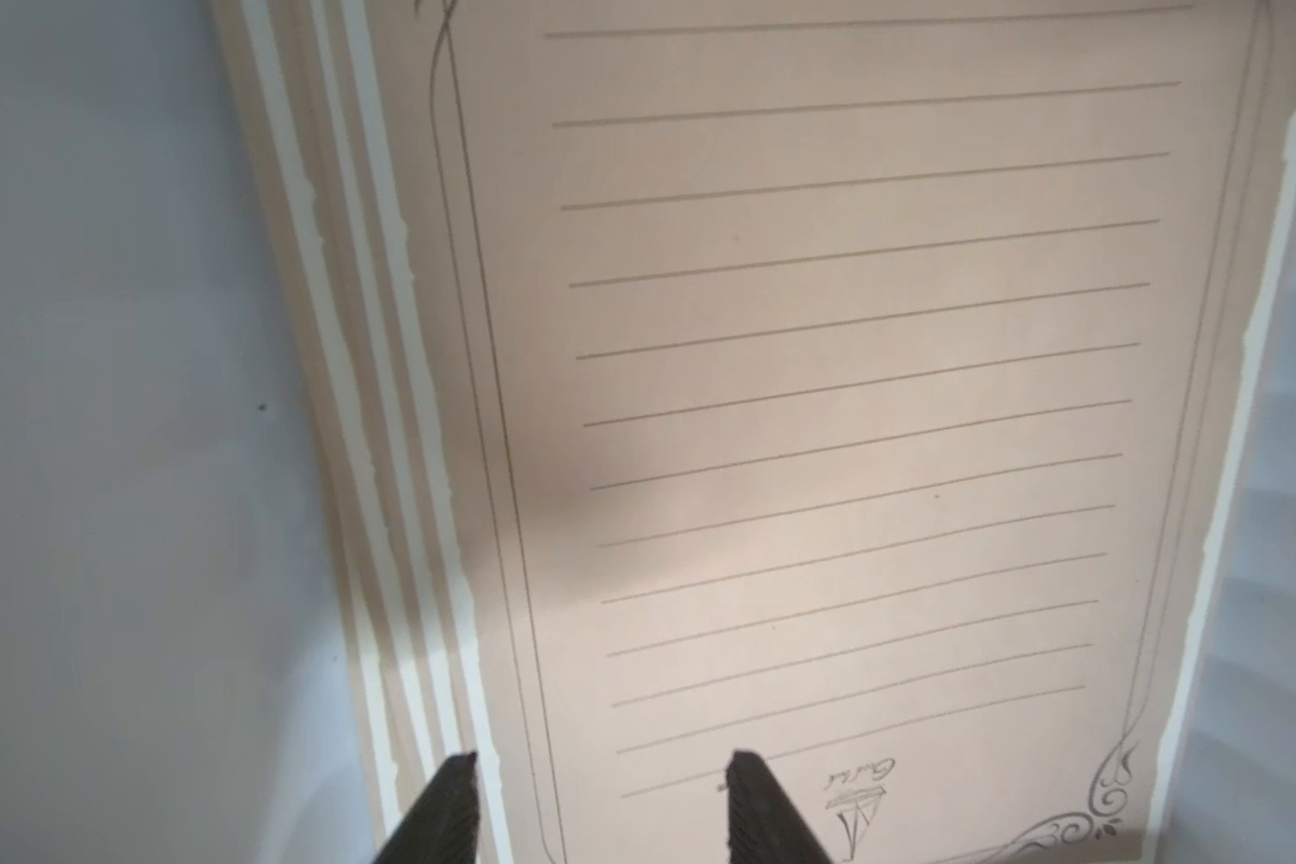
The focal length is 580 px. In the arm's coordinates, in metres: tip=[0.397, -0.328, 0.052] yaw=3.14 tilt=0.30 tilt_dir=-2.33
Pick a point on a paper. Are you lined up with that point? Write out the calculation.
Paper: pixel (770, 253)
Going straight down, the gripper lands at: (574, 670)
Offset right in the picture ≈ 0.039 m
Offset up in the picture ≈ 0.080 m
Picture right, in the arm's axes = (cos(yaw), sin(yaw)) = (cos(3.14), sin(3.14)) = (-1.000, 0.002)
Picture up, in the arm's axes = (-sin(yaw), cos(yaw)) = (-0.002, -1.000)
Move = offset right * picture right + offset up * picture up = 0.039 * (-1.000, 0.002) + 0.080 * (-0.002, -1.000) = (-0.039, -0.080) m
Goal = tip + move = (0.397, -0.328) + (-0.039, -0.080) = (0.358, -0.408) m
Distance to move = sqrt((-0.039)^2 + (-0.080)^2) = 0.089 m
Lined up (within 0.02 m)? 0.089 >= 0.02, so no
